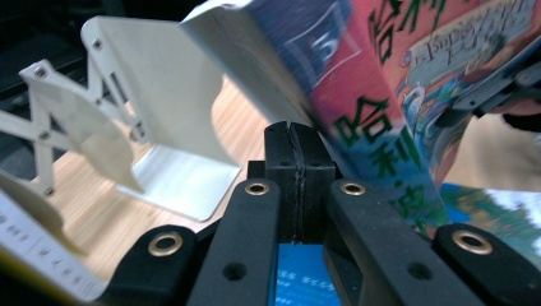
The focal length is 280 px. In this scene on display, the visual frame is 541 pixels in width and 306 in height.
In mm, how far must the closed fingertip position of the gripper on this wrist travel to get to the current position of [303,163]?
24

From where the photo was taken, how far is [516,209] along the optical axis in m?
0.246

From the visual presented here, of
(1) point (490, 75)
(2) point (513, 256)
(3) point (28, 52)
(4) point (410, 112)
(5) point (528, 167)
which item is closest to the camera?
(2) point (513, 256)

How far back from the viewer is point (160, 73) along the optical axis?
0.289 m

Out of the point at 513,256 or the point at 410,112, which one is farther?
the point at 410,112

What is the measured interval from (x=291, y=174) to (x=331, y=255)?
0.089 feet

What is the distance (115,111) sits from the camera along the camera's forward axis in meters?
0.321

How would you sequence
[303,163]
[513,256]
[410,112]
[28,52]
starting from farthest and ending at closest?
[28,52] → [410,112] → [303,163] → [513,256]

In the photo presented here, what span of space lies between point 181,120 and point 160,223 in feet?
0.392

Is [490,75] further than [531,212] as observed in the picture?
No

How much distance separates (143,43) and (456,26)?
259 mm

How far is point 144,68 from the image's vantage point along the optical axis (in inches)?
11.48

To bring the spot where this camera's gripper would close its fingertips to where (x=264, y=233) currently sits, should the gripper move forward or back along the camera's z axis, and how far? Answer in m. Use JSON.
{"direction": "back", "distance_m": 0.052}

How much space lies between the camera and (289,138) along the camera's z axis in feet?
0.352

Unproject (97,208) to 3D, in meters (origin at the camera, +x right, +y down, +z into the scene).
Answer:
(-0.198, 0.063, 0.315)

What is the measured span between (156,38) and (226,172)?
16.4 centimetres

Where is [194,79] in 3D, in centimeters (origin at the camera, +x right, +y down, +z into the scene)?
(-7.6, -7.3, 27.6)

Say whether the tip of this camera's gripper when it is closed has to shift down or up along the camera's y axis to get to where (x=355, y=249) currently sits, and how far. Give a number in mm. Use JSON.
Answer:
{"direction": "down", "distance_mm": 20}

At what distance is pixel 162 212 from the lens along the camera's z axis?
0.307 metres

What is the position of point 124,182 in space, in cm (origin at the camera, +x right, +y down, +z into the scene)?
(-16.1, 3.3, 30.3)

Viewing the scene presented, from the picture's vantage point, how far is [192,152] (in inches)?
14.33

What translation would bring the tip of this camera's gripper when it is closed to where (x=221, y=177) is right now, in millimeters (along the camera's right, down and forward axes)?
(-69, 28, 225)

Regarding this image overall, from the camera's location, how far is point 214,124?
416 millimetres

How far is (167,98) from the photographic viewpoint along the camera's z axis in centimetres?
31.1

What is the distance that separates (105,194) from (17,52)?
151.4cm

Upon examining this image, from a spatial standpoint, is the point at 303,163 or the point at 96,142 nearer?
the point at 303,163

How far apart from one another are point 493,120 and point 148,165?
1.570 feet
